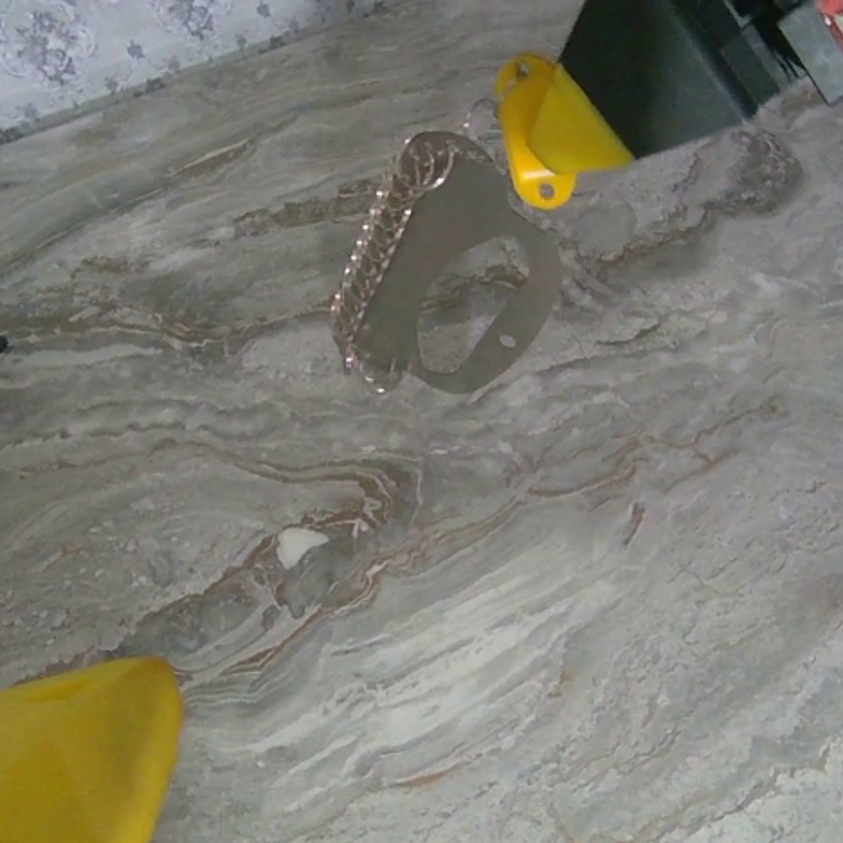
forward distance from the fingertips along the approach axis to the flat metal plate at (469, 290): 33.6cm
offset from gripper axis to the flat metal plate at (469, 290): left by 3.6cm, down by 3.0cm
